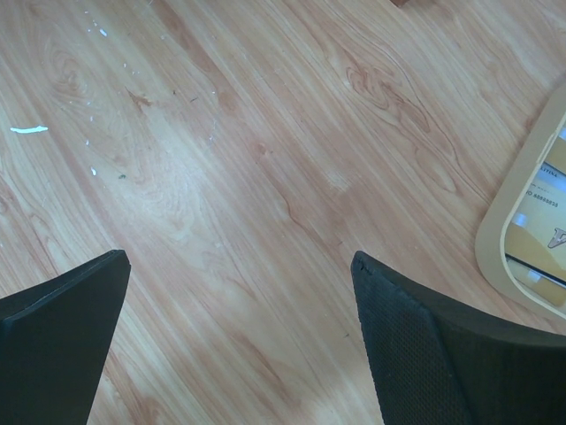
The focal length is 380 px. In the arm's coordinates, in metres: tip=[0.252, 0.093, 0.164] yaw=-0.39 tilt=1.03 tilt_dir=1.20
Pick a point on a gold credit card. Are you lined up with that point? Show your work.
Gold credit card: at (564, 238)
Spot straight below the gripper: (249, 266)
Error right in the picture ≈ 0.227 m
Error up in the picture ≈ 0.019 m
Picture right, in the arm's axes = (cos(yaw), sin(yaw)) = (cos(-0.39), sin(-0.39)) = (0.925, -0.380)
Picture up, in the arm's axes = (-sin(yaw), cos(yaw)) = (0.380, 0.925)
Move = error right · picture right + error up · picture up = 0.227 · (0.925, -0.380) + 0.019 · (0.380, 0.925) = (0.217, -0.069) m
Target = tip + move = (0.252, 0.093) + (0.217, -0.069) = (0.469, 0.024) m
Distance to move = √(0.217² + (-0.069)²) = 0.228 m
Lined up (within 0.02 m)? 0.228 ≥ 0.02, so no
